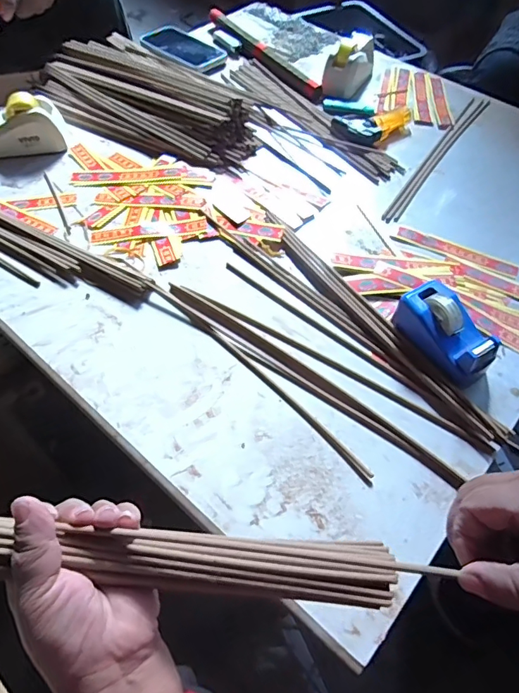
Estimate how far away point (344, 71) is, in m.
0.736
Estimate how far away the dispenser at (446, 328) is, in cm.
46.9
